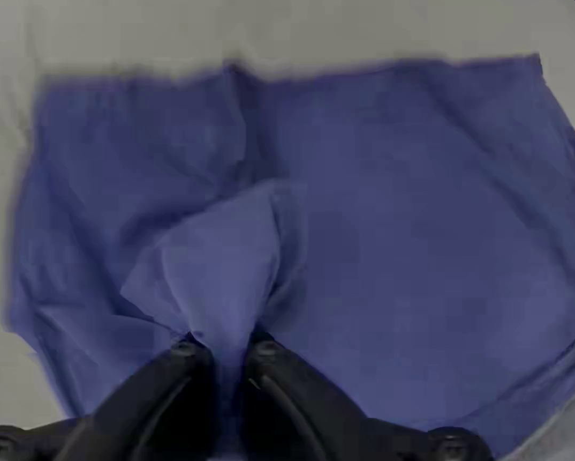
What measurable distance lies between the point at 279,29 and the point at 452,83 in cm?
17.3

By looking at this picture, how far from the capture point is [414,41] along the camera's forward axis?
0.852 ft

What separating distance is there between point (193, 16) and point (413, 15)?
242 millimetres

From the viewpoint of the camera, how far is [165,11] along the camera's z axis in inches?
8.92

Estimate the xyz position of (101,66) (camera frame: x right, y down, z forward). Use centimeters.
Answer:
(-16.1, -14.6, 20.8)

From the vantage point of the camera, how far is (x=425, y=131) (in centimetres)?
22.7

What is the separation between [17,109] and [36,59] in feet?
0.196

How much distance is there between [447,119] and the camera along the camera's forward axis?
235 mm

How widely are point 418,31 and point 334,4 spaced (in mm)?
96

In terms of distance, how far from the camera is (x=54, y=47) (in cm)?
20.1

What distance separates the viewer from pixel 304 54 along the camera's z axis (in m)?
0.238

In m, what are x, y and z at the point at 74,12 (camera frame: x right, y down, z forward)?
(-0.219, -0.235, 0.211)

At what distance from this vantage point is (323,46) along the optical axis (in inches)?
9.63

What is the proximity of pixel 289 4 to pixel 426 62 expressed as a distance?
0.147 metres

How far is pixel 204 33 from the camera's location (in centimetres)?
22.9

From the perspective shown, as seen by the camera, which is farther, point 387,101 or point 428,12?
point 428,12

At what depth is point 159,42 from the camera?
8.71 inches

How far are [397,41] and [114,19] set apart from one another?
0.286 m

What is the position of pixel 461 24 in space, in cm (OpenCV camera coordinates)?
(22.9, -23.6, 28.2)
